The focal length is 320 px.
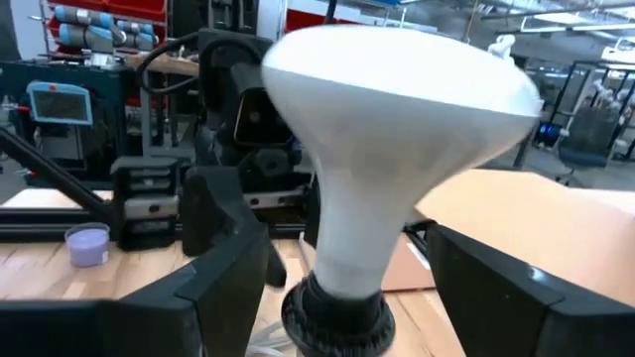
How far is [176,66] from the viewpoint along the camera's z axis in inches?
82.03

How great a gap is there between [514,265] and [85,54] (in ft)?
8.53

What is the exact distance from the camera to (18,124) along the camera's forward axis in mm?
1968

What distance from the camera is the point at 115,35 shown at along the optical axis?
210.8 centimetres

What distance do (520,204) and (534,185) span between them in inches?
10.27

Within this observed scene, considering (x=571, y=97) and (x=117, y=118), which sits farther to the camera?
(x=571, y=97)

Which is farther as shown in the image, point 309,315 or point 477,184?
point 477,184

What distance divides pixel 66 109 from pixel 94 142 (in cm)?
26.2

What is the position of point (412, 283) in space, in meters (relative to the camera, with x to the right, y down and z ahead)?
(0.144, 0.164, 0.501)

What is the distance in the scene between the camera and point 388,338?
0.464 feet

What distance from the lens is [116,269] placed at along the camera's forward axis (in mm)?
446

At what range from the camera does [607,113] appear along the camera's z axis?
3801 mm

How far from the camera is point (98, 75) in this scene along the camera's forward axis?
77.11 inches

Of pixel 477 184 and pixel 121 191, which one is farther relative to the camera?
pixel 477 184

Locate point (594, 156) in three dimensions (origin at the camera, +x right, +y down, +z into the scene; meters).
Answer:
(3.157, -0.264, 3.628)

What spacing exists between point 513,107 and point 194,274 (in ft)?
0.30

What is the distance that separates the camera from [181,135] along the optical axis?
2813 mm

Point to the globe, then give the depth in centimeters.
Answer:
[398,118], 8.5 centimeters
